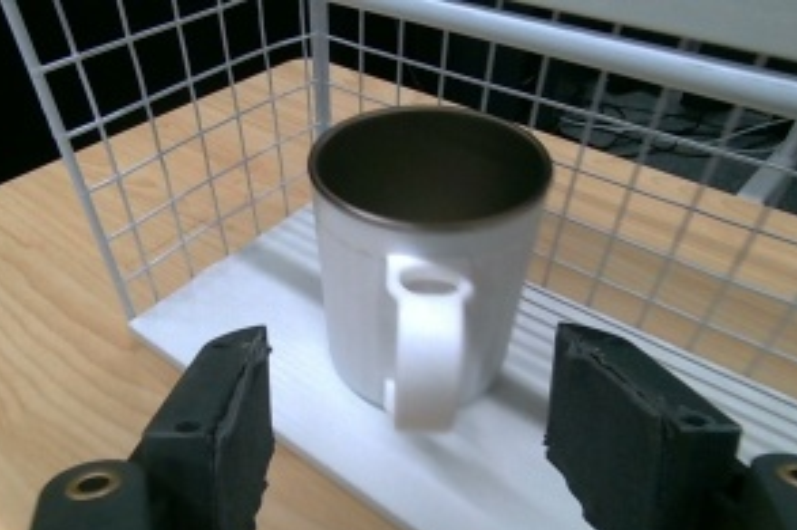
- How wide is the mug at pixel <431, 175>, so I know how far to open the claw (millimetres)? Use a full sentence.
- The real width of the mug at pixel <431, 175> is roughly 78 millimetres.
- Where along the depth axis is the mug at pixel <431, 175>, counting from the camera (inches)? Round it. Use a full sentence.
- The mug at pixel <431, 175> is at a depth of 10 inches.
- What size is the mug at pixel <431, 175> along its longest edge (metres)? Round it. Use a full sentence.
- At its longest, the mug at pixel <431, 175> measures roughly 0.13 metres.
